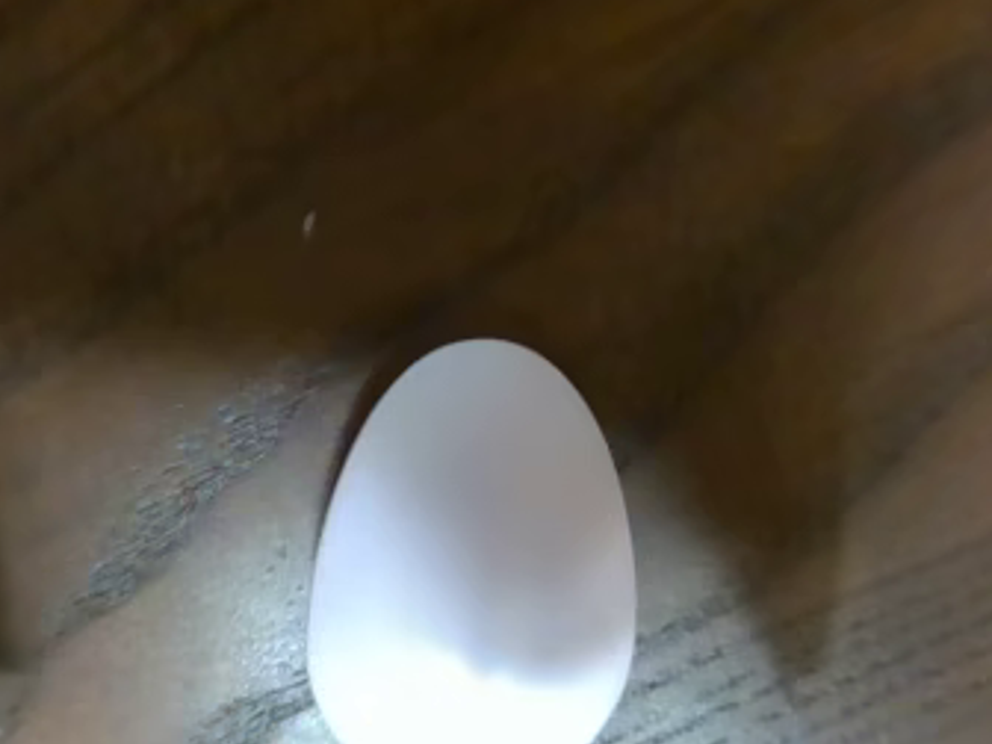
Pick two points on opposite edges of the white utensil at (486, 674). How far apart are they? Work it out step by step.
True size ≈ 3.3 cm
Endpoints: (311, 674), (624, 674)
Size in pixels = 624 − 311 = 313 px
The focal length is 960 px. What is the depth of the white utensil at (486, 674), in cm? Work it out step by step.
Distance from the camera = focal length × true size ÷ size in pixels = 960 × 3.3 ÷ 313 = 10.1 cm
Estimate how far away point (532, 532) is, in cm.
9.7
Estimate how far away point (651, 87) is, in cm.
8.4
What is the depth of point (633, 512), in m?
0.100
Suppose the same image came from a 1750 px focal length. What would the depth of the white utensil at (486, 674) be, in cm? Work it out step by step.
Distance from the camera = focal length × true size ÷ size in pixels = 1750 × 3.3 ÷ 313 = 18.5 cm
